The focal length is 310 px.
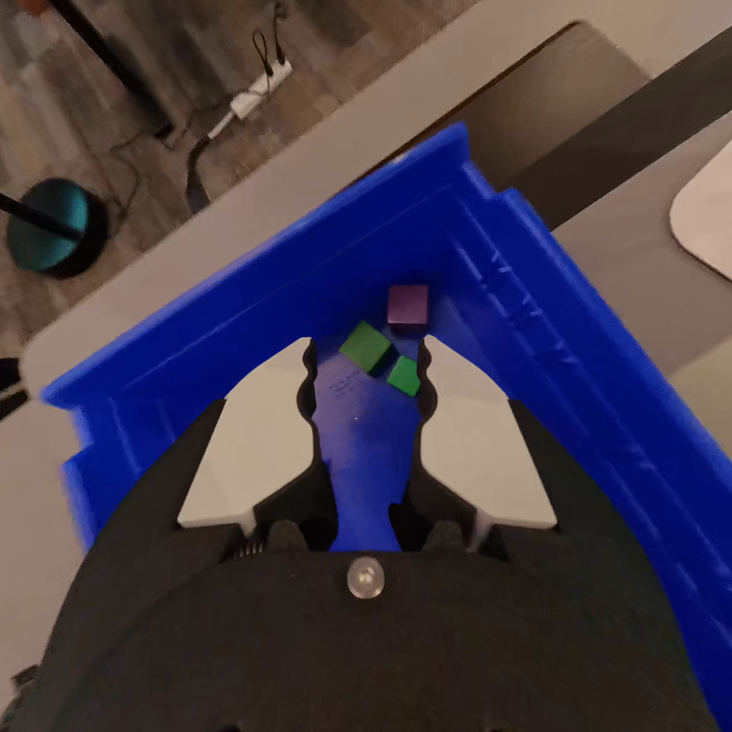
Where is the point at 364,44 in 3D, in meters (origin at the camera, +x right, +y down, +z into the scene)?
(-0.010, -1.157, 1.105)

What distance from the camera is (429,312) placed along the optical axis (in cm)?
21.2

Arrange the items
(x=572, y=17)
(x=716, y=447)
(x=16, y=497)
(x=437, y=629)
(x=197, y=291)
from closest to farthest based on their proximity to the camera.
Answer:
1. (x=437, y=629)
2. (x=716, y=447)
3. (x=197, y=291)
4. (x=572, y=17)
5. (x=16, y=497)

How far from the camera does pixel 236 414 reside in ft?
0.280

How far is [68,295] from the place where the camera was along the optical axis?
1182 mm

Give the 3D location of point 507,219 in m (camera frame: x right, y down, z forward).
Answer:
(0.054, -0.056, 0.118)

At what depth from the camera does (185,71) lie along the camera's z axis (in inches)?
48.32

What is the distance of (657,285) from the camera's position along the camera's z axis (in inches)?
7.59

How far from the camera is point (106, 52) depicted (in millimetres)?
1089

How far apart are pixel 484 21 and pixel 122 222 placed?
56.40 inches

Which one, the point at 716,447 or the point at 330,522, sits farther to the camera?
the point at 330,522

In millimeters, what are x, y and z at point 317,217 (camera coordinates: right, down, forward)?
(-20, -60, 125)

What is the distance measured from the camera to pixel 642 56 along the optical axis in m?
0.212

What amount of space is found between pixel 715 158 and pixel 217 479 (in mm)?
321

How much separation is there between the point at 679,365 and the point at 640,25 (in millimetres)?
239

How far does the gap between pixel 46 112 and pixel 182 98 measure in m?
0.667

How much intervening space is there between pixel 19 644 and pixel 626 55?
67.5cm

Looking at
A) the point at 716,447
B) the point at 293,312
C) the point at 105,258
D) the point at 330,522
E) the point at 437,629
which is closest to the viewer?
the point at 437,629

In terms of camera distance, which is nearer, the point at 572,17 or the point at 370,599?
the point at 370,599

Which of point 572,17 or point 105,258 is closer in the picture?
point 572,17

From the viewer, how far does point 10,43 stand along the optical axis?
4.675 ft

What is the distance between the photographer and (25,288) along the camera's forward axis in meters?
1.220

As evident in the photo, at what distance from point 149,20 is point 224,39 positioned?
40.2 cm
